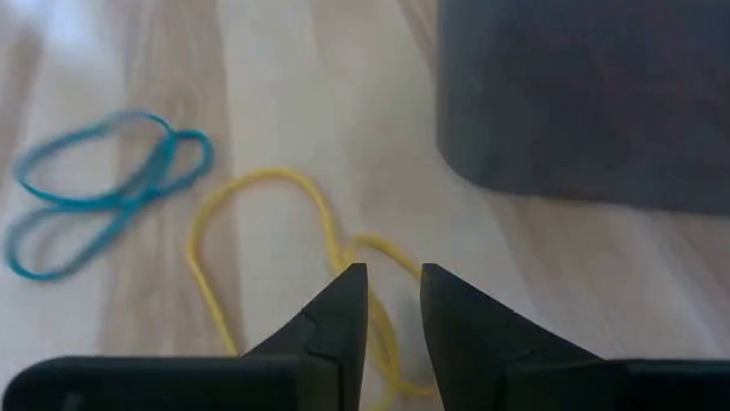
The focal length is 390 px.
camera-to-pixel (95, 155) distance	15.8 cm.
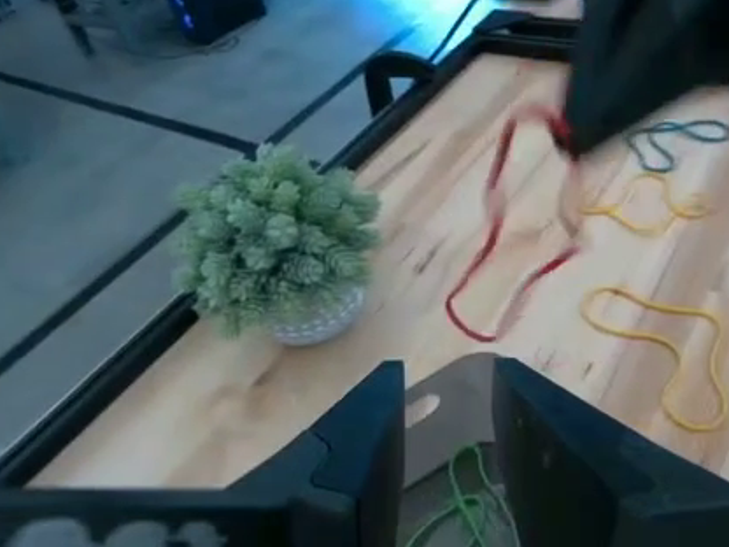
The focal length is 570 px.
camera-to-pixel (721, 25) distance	15.0 cm.
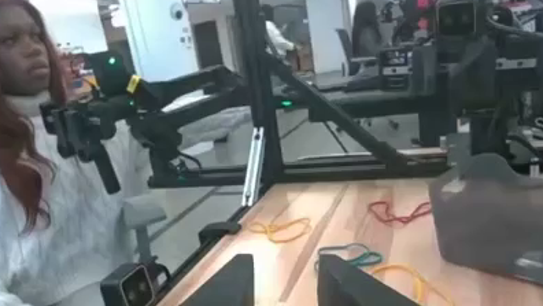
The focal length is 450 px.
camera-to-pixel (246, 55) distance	78.3 cm.
